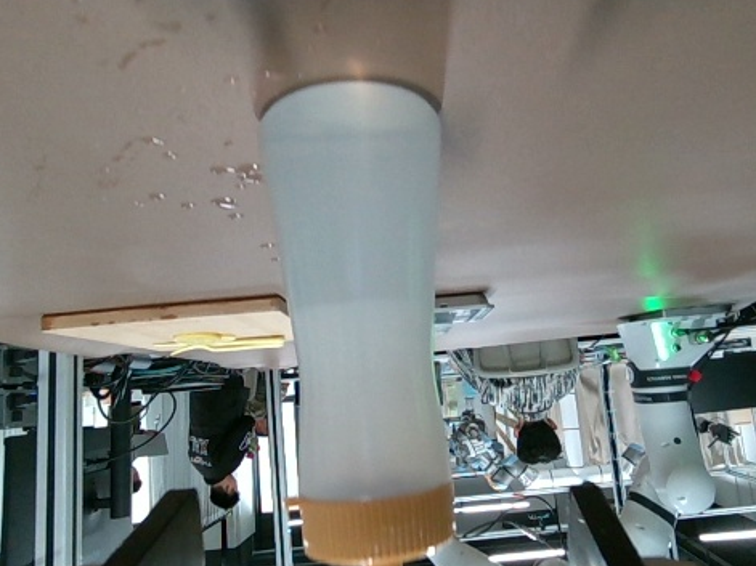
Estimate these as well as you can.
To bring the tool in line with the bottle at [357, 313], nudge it left.
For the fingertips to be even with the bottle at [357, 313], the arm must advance 5 centimetres.
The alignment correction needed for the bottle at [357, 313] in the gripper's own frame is 1 centimetre to the left and 4 centimetres up.
